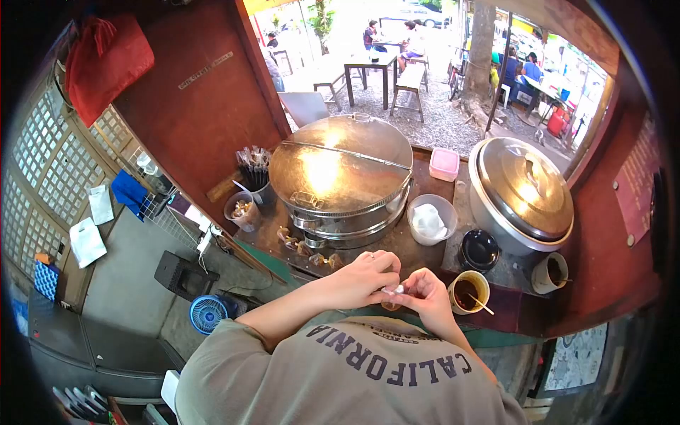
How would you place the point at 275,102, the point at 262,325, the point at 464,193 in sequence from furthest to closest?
the point at 275,102 → the point at 464,193 → the point at 262,325

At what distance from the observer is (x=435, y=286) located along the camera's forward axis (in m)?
0.332

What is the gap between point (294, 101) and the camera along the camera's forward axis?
0.733 meters

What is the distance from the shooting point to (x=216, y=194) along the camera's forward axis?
636 millimetres

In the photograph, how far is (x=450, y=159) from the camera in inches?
27.65

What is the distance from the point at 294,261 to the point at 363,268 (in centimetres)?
36.3

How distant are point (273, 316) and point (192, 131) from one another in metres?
0.550

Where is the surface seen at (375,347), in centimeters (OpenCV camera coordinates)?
(4.8, 15.9, 24.4)

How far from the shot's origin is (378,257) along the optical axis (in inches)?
13.70

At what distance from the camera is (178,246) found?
59.63 inches

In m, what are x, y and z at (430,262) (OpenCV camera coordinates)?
(0.268, 0.113, 0.587)

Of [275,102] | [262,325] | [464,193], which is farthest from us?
[275,102]

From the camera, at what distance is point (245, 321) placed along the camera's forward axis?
347 mm

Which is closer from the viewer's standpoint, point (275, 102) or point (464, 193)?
point (464, 193)

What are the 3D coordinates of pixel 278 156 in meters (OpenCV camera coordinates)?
(-0.177, -0.198, 0.608)

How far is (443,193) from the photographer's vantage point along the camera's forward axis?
684 mm

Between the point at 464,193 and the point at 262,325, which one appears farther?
the point at 464,193

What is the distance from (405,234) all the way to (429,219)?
0.087 meters

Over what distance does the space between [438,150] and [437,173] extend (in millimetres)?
112

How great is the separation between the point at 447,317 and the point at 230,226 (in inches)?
27.55

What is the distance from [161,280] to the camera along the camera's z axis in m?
1.269

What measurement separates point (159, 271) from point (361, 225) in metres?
1.754
